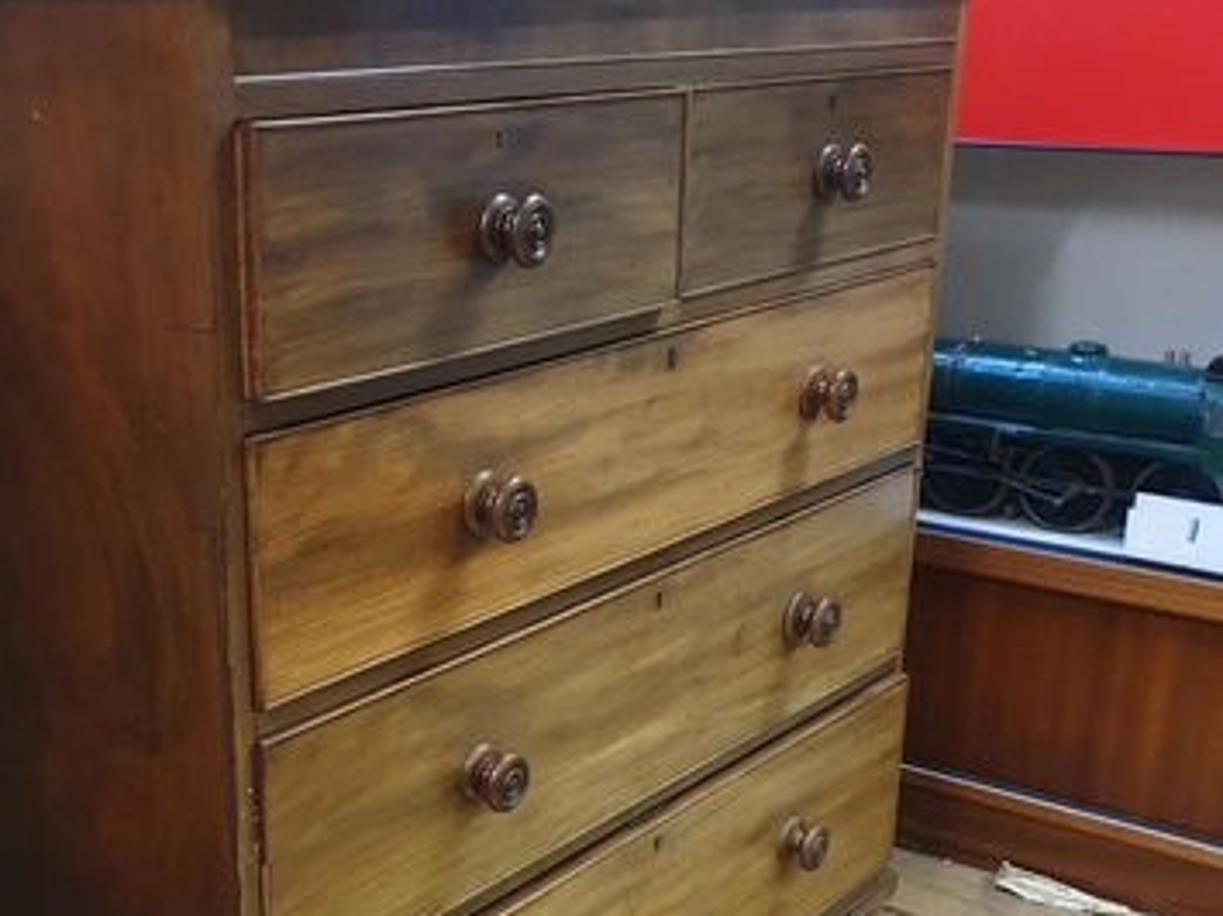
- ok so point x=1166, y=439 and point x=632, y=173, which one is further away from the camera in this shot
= point x=1166, y=439
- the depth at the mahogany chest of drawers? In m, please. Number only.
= 2.22
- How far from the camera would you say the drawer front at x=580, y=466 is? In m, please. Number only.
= 2.44
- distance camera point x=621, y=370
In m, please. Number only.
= 2.45
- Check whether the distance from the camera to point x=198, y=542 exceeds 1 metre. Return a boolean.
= true
